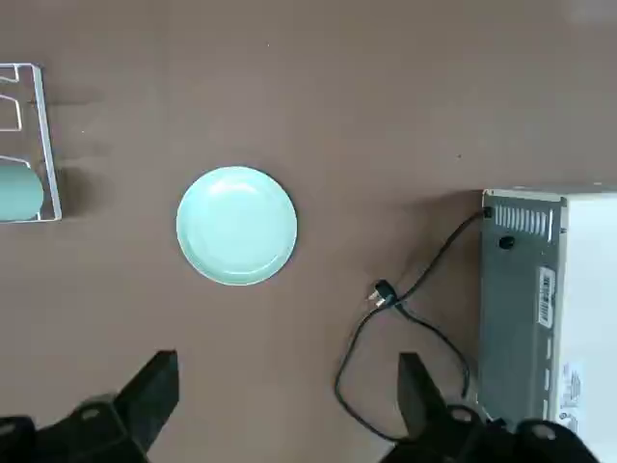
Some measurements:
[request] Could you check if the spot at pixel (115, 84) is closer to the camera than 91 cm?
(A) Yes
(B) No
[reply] A
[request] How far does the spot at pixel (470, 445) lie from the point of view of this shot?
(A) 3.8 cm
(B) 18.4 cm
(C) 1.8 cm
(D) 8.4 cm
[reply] D
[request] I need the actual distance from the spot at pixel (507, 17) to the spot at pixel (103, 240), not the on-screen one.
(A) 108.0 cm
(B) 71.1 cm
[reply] B
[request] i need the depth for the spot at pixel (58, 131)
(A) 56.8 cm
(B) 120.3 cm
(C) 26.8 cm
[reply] A
